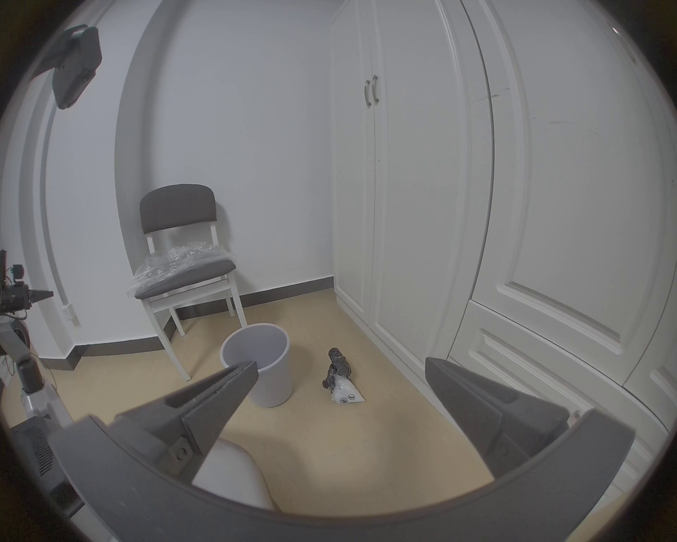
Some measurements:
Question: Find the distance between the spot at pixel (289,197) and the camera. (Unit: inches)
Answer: 41.3 inches.

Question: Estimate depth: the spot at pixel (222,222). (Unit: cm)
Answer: 92.7 centimetres.

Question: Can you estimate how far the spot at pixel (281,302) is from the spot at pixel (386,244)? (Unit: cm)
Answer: 88.0 centimetres.

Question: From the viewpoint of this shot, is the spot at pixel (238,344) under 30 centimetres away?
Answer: No.

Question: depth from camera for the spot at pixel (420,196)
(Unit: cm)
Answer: 44.0 centimetres.

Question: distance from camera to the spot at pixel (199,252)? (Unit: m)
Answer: 0.663 metres.

